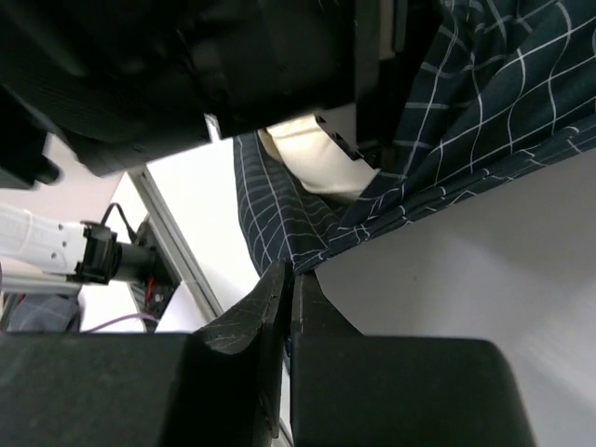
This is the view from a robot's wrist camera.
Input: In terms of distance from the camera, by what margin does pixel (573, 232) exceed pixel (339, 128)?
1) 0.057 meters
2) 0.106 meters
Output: 1
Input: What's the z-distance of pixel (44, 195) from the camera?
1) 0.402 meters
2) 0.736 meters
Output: 2
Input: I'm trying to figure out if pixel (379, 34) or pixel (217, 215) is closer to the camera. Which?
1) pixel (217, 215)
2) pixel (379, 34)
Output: 2
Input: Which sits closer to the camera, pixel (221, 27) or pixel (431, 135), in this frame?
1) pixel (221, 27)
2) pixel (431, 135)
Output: 1
